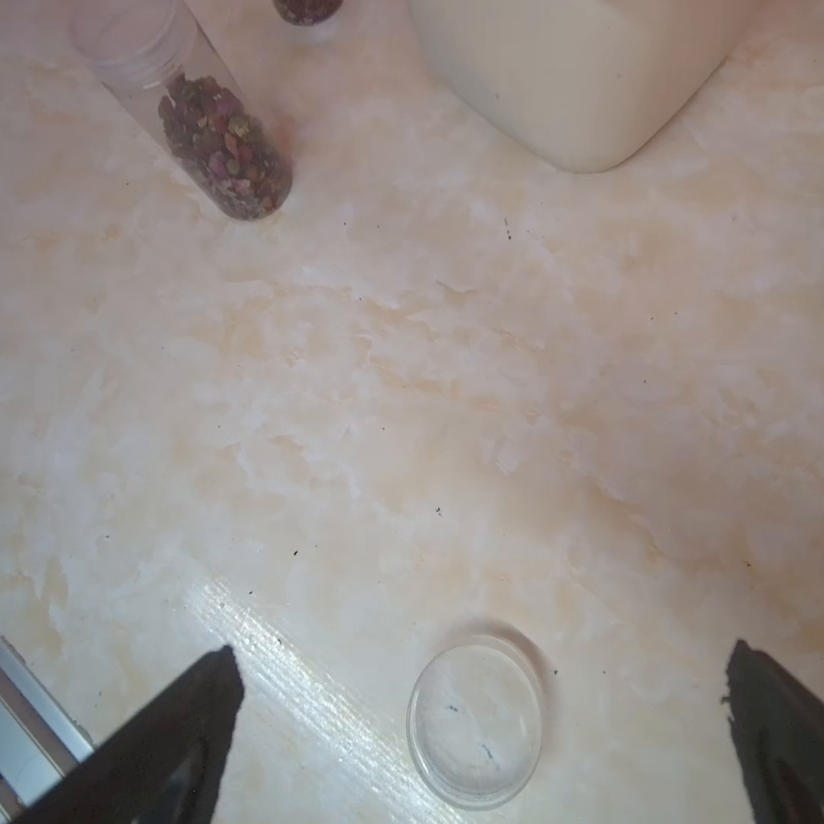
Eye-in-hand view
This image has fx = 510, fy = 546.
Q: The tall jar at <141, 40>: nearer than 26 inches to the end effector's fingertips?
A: Yes
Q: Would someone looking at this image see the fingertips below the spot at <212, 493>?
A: Yes
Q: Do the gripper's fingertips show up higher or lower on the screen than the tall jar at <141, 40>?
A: Lower
